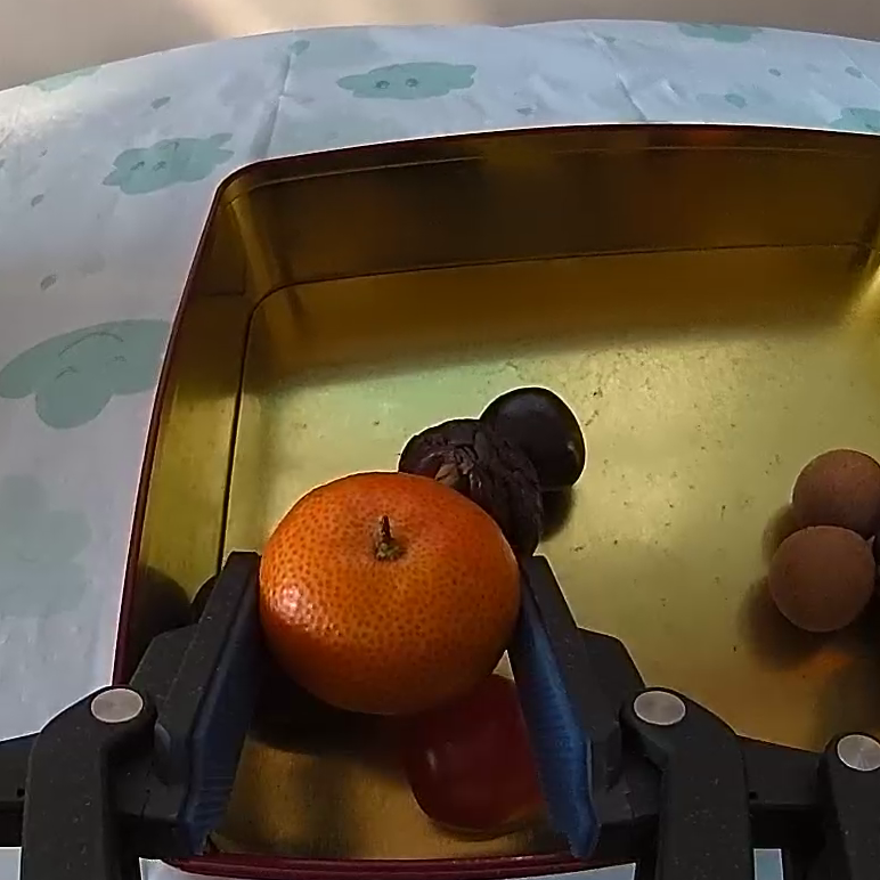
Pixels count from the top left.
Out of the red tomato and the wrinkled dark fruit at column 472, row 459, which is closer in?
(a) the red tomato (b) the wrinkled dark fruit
(a)

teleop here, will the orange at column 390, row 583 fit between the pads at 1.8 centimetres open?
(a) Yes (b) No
(b)

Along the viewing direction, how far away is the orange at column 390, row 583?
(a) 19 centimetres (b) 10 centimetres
(b)

